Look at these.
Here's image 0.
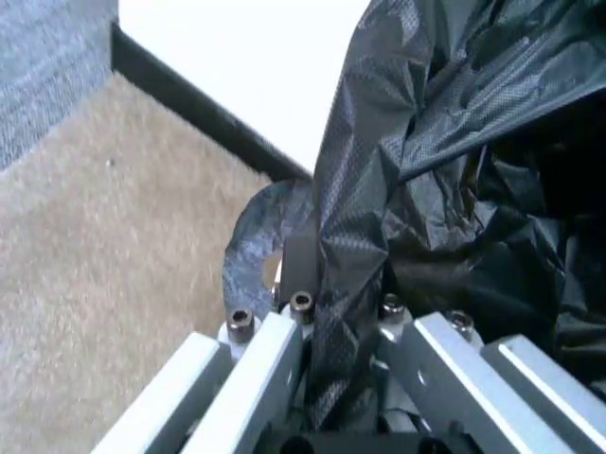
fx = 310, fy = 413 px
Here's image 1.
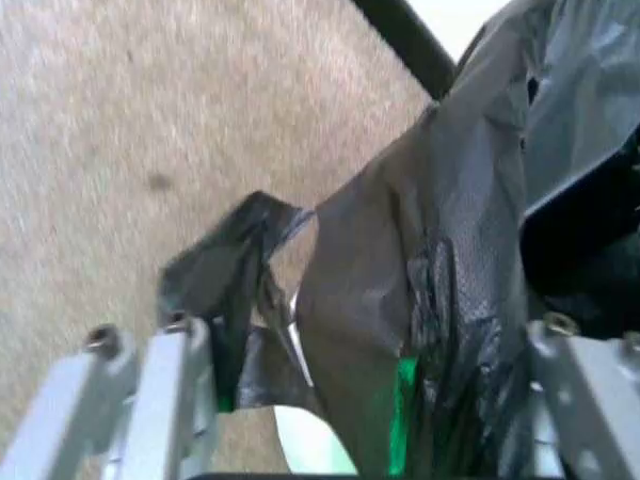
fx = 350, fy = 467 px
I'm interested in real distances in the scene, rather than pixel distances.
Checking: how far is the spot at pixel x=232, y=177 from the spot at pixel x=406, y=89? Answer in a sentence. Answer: The actual distance between the spot at pixel x=232, y=177 and the spot at pixel x=406, y=89 is close to 291 millimetres.
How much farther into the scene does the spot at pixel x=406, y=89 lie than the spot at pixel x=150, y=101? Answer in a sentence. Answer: Along the depth axis, the spot at pixel x=406, y=89 lies beyond the spot at pixel x=150, y=101 by 186 millimetres.
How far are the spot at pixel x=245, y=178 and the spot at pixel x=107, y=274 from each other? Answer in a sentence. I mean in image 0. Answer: The spot at pixel x=245, y=178 and the spot at pixel x=107, y=274 sit about 224 millimetres from each other.
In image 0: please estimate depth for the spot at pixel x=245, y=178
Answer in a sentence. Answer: The distance between the lens and the spot at pixel x=245, y=178 is 504 millimetres.
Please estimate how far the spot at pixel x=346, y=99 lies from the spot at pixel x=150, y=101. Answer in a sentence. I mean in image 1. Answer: The distance from the spot at pixel x=346, y=99 to the spot at pixel x=150, y=101 is 226 millimetres.
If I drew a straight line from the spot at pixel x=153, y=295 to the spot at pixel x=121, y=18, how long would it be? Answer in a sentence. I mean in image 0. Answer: The estimated distance from the spot at pixel x=121, y=18 to the spot at pixel x=153, y=295 is 307 millimetres.
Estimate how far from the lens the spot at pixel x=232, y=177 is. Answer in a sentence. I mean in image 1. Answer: From where the picture was taken, the spot at pixel x=232, y=177 is about 337 millimetres away.
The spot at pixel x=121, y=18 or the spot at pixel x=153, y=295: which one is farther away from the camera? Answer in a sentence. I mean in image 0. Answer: Checking the spot at pixel x=121, y=18 against the spot at pixel x=153, y=295, the farther from the camera turns out to be the spot at pixel x=121, y=18.
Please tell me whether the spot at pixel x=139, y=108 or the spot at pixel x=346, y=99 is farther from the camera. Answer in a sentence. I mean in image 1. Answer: Out of the spot at pixel x=139, y=108 and the spot at pixel x=346, y=99, the one further from the camera is the spot at pixel x=346, y=99.
